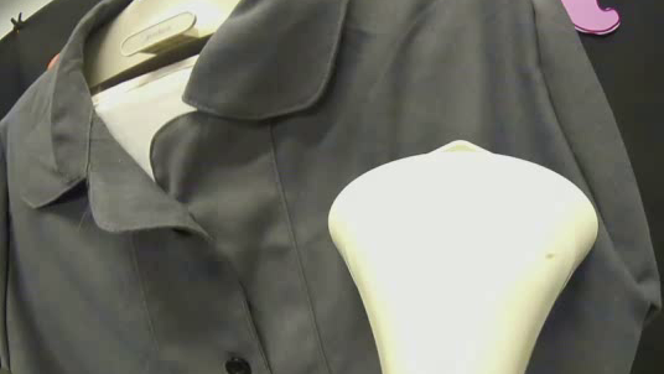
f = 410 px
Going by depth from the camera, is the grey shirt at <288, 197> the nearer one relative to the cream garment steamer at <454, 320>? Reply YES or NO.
NO

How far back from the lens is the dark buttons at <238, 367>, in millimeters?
Close to 203 mm.

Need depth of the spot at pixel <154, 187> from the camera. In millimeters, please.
Roughly 193 mm.

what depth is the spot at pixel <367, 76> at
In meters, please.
0.185 m, roughly.

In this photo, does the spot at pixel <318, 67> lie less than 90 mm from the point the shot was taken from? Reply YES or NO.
NO

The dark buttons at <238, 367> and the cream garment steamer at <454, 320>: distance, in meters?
~0.147 m

